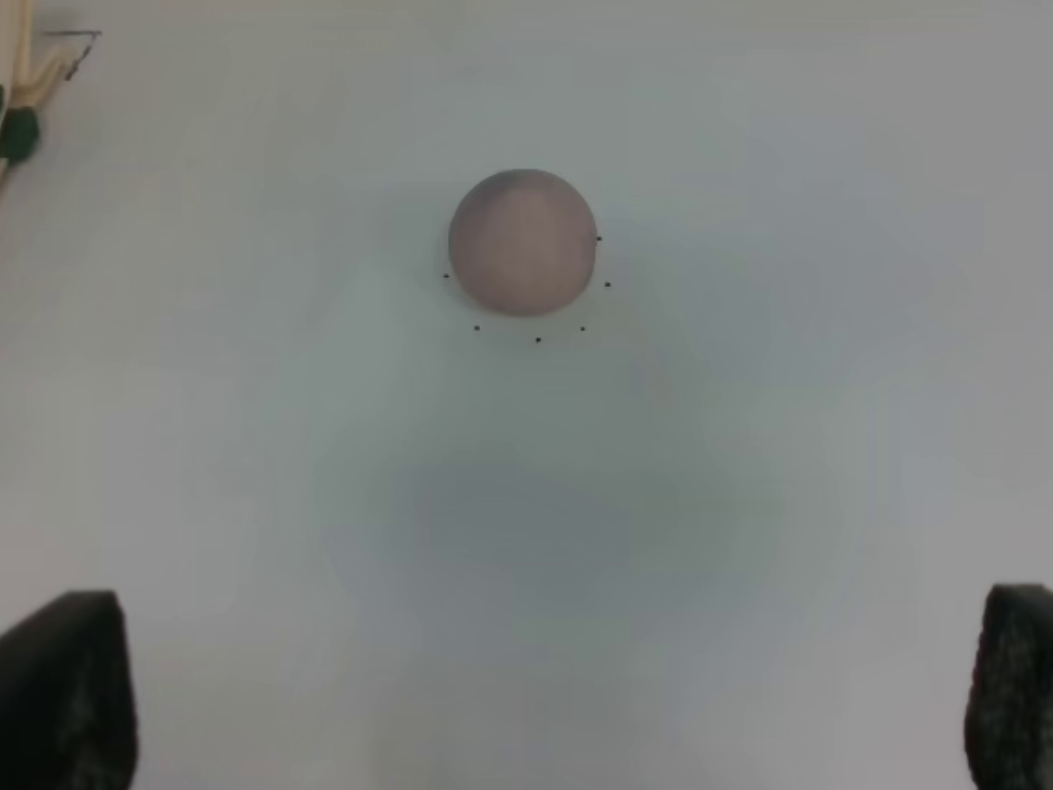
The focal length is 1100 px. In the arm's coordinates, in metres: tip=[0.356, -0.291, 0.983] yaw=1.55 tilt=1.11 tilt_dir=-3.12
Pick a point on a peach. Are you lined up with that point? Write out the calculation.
Peach: pixel (522, 241)
Going straight down, the gripper lands: below the picture
Offset right in the picture ≈ -0.015 m
Offset up in the picture ≈ 0.282 m
Picture right, in the arm's axes = (cos(yaw), sin(yaw)) = (cos(1.55), sin(1.55)) = (0.021, 1.000)
Picture up, in the arm's axes = (-sin(yaw), cos(yaw)) = (-1.000, 0.021)
Move = offset right × picture right + offset up × picture up = -0.015 × (0.021, 1.000) + 0.282 × (-1.000, 0.021) = (-0.282, -0.009) m
New position = tip + move = (0.356, -0.291) + (-0.282, -0.009) = (0.074, -0.300) m
Distance to move = √((-0.282)² + (-0.009)²) = 0.282 m
Lined up (within 0.02 m)? 0.282 ≥ 0.02, so no
